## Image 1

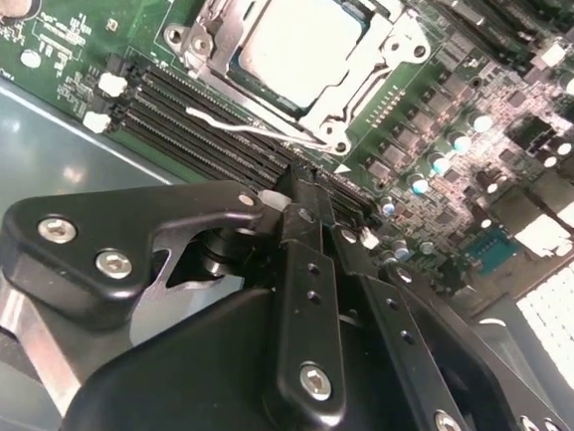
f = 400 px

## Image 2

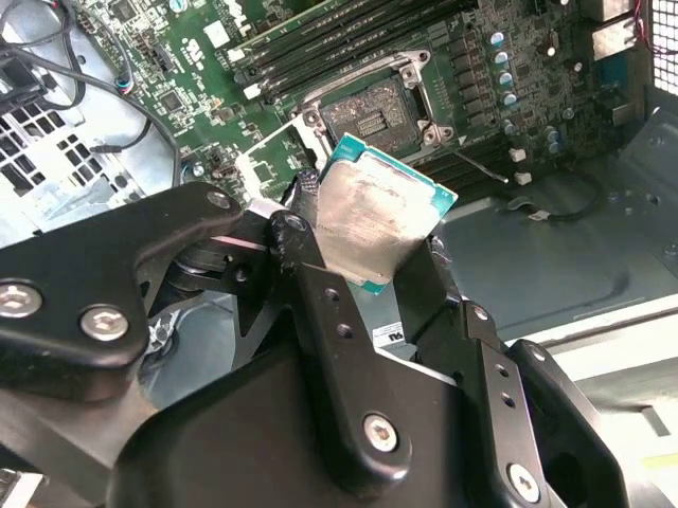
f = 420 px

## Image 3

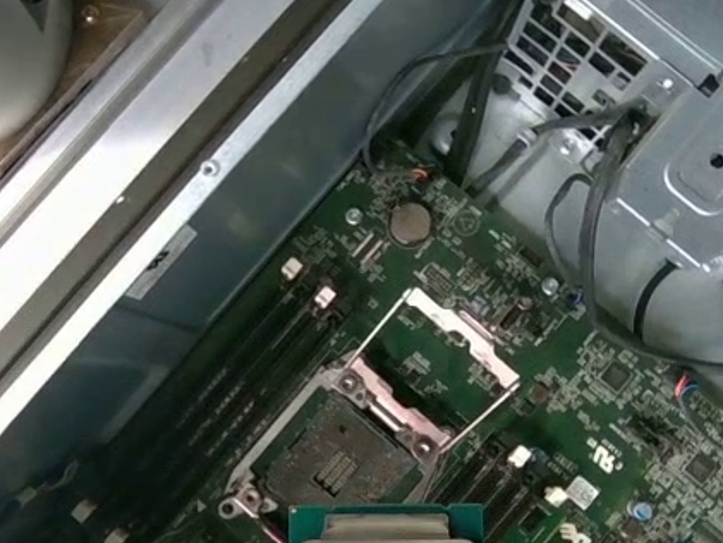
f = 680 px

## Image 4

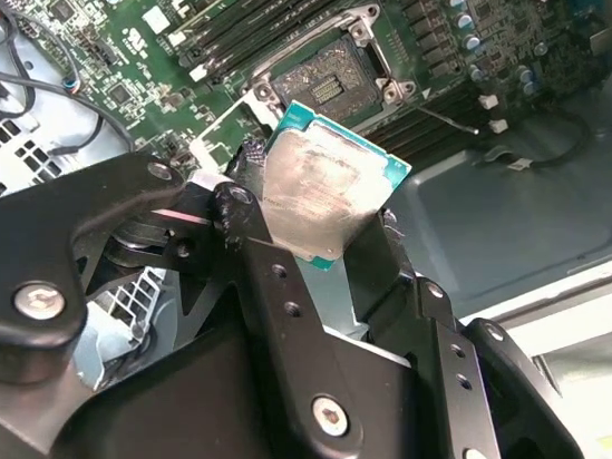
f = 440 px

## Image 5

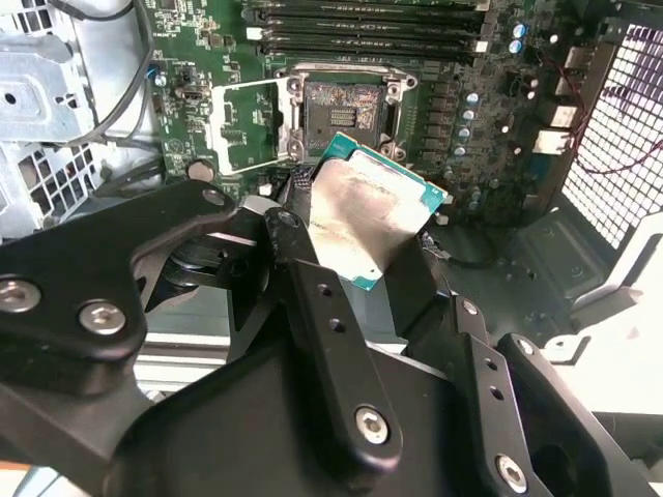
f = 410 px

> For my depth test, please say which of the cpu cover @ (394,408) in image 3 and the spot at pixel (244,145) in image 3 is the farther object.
cpu cover @ (394,408) in image 3
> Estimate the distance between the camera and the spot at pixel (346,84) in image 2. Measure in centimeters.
28.2
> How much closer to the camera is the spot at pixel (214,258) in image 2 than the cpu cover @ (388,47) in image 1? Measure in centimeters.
6.6
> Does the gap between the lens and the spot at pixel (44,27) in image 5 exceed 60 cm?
no
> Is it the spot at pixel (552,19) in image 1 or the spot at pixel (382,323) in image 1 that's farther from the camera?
spot at pixel (552,19) in image 1
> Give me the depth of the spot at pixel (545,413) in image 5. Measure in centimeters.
9.6
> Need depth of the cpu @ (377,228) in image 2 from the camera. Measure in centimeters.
14.2
